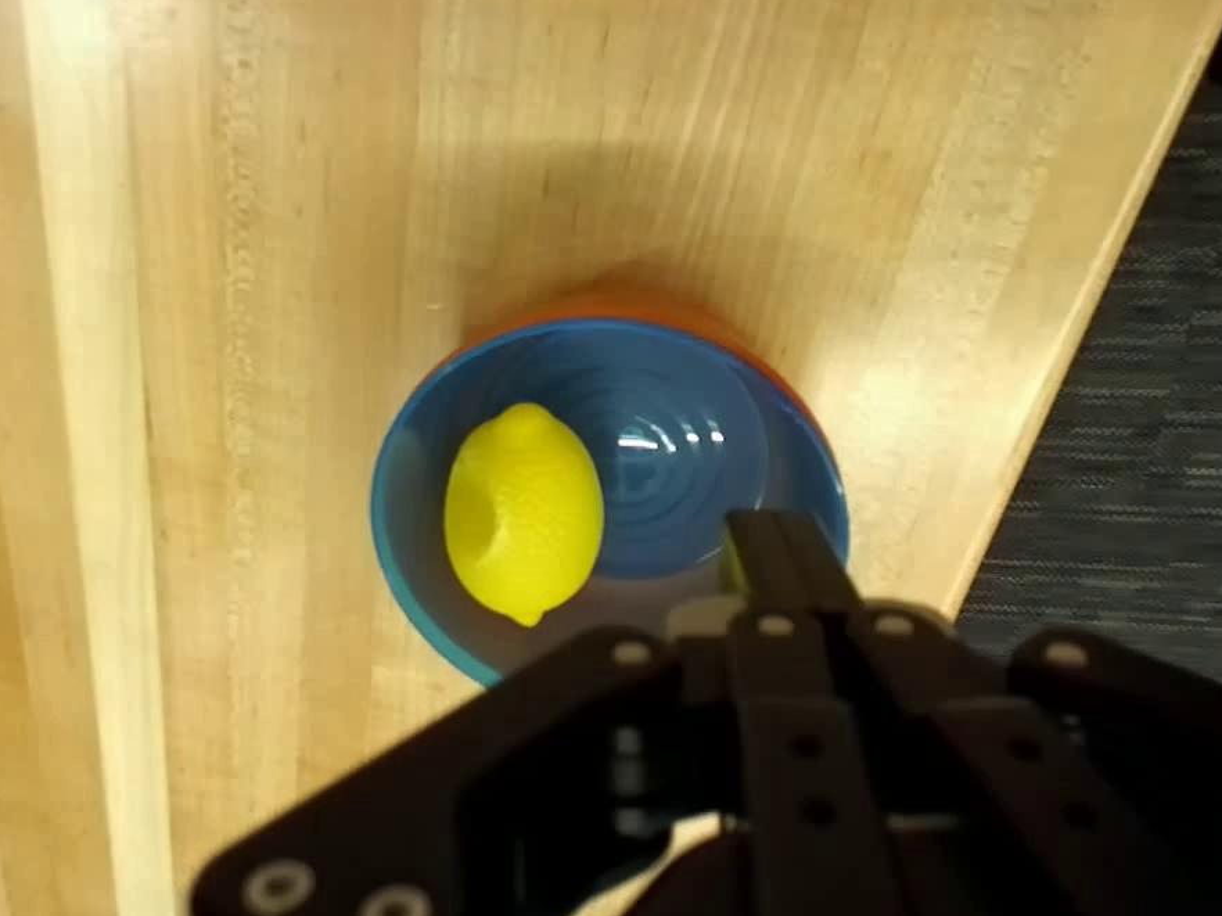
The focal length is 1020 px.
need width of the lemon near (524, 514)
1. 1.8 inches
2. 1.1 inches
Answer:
1
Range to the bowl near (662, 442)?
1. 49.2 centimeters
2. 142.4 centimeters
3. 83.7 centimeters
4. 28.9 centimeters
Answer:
4
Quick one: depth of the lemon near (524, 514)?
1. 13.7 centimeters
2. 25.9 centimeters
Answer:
2
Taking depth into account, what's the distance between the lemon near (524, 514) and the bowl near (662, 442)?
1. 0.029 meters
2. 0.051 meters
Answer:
2
